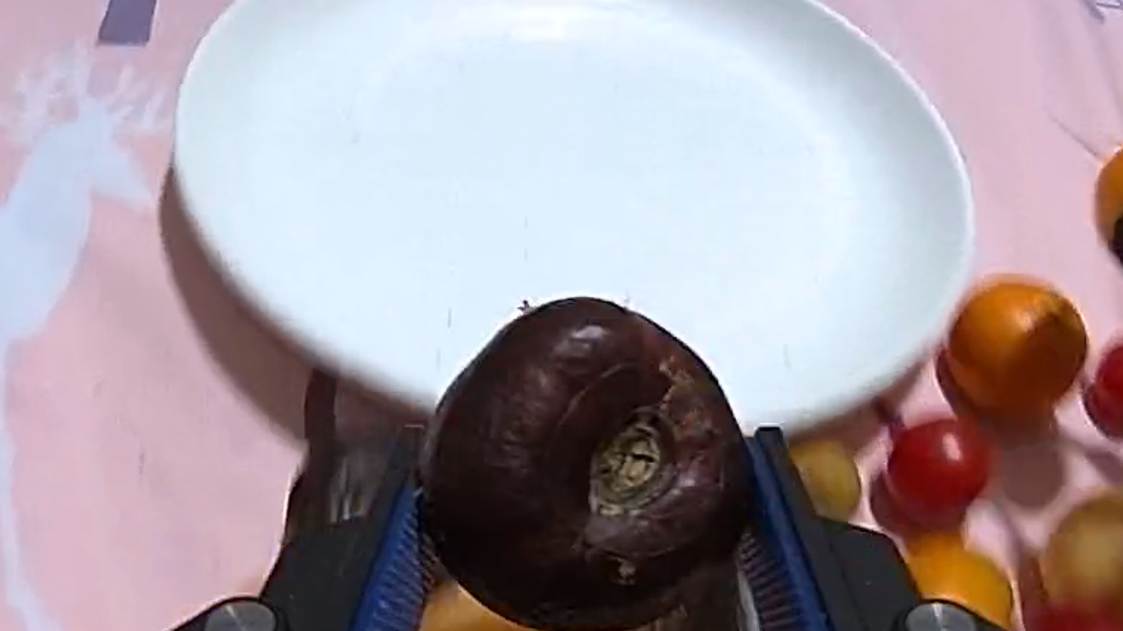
Q1. If the dark fruit seen at column 584, row 463 stays put, does the glossy white ceramic-looking plate seen at column 572, row 142 need a nudge closer to the camera or farther from the camera to meet it?
A1. closer

Q2. Is the dark fruit seen at column 584, row 463 under 3 cm wide? True or false?
A2. false

Q3. vertically in the picture, does the dark fruit seen at column 584, row 463 go down or up to reach the glossy white ceramic-looking plate seen at column 572, row 142?
A3. up

